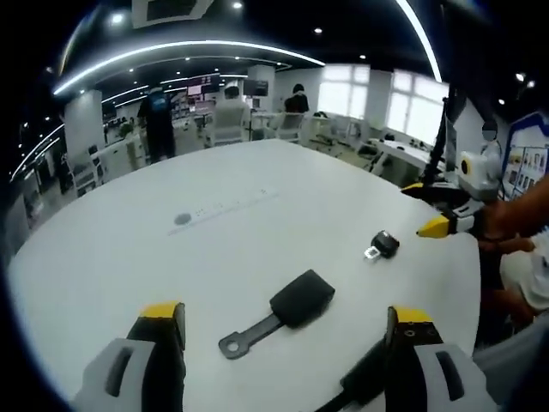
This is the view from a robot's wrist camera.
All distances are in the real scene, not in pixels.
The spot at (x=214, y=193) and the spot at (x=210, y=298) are 0.309 m apart.
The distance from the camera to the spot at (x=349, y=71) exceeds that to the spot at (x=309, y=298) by 2.480 m.
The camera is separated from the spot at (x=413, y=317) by 0.075 m.
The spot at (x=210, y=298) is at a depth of 0.221 m.
